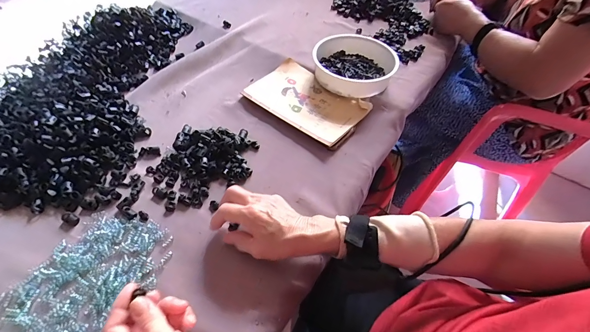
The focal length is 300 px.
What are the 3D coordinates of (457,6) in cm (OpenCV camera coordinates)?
(38.3, -37.4, 70.1)

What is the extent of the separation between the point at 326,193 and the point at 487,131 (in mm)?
519

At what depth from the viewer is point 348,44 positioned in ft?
2.113

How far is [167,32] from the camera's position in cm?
67.2

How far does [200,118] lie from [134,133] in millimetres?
110

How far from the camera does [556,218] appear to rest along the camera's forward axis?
1316 mm

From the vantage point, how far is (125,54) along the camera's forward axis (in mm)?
602

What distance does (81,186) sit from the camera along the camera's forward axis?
0.414 meters

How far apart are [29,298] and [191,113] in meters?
0.338

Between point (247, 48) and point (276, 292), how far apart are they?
516 millimetres

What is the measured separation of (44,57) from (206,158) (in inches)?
16.82

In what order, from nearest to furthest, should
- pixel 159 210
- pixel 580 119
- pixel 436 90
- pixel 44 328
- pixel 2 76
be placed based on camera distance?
pixel 44 328 → pixel 159 210 → pixel 2 76 → pixel 580 119 → pixel 436 90

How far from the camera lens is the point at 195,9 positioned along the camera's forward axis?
30.13 inches

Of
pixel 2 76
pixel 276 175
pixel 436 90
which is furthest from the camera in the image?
pixel 436 90

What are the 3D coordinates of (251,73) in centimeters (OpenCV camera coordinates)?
(-9.2, -19.5, 62.8)

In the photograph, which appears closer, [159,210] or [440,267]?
[440,267]

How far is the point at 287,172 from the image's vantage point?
46.9cm

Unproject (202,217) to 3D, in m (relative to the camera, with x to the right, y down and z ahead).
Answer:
(-0.128, 0.070, 0.409)

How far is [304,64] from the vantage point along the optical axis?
0.634 m

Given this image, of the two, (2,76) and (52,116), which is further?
(2,76)

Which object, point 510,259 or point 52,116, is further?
point 52,116

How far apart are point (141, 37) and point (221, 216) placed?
1.627 ft

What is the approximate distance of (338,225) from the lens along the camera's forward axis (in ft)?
1.143
